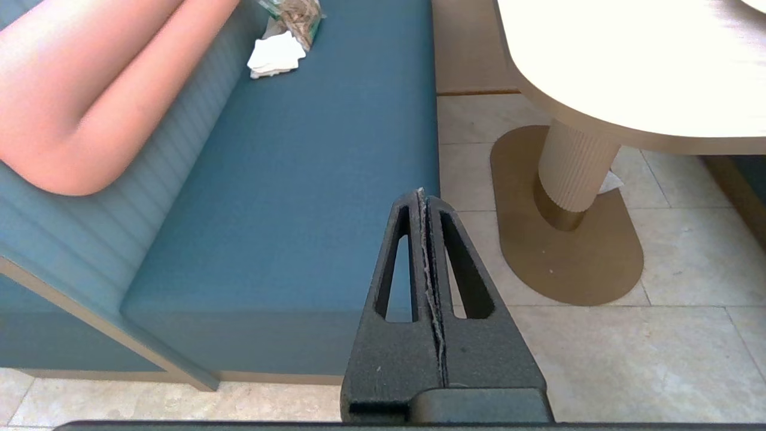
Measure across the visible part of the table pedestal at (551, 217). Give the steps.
True size ≈ 38.5 cm
Edges: (498, 228), (623, 203)
Size in the image = √((623 - 498)² + (228 - 203)²) = 127 px
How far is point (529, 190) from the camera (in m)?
1.20
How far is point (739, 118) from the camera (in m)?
0.32
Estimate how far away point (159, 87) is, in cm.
61.3
